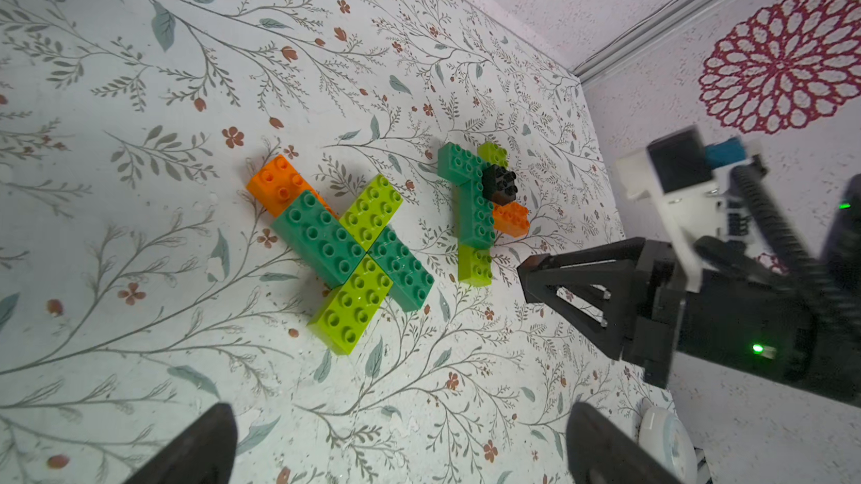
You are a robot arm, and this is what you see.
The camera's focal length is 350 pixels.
The lateral shift required before the jaws line up with the orange brick near (x=510, y=215) is 120mm to the right.
Looking down the gripper's axis, the fingertips are behind the lime brick near (x=349, y=310) by 131mm.
The orange brick near (x=510, y=215) sits 399mm from the camera.
Taken left-right from the claw, the lime brick near (x=349, y=310) is located 40mm to the left.
